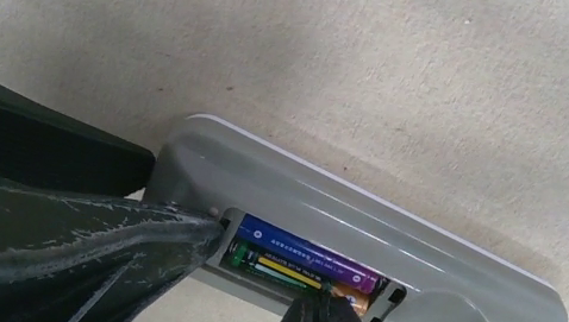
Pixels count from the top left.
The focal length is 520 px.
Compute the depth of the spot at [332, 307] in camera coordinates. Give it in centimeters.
12.6cm
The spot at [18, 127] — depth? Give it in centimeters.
10.5cm
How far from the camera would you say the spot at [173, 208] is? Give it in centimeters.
13.0cm
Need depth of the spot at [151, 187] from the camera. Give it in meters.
0.143m
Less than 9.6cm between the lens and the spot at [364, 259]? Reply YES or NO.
NO
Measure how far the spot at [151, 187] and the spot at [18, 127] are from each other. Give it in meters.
0.043m
